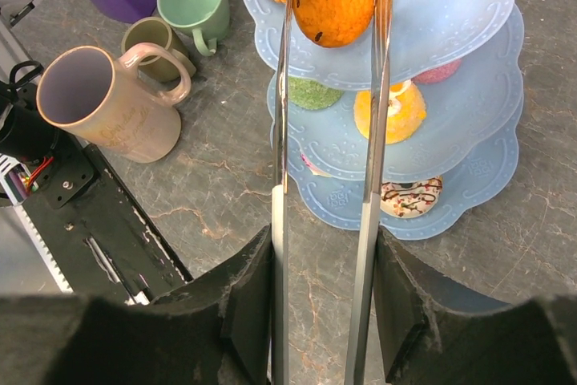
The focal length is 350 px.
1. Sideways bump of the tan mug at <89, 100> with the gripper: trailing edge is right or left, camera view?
right
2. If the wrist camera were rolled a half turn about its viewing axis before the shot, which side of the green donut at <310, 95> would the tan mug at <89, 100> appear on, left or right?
right
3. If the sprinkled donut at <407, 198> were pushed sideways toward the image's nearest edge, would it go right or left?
right
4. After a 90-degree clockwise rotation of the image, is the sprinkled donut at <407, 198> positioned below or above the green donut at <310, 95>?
below
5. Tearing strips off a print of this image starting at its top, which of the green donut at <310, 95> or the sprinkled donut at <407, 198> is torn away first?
the green donut
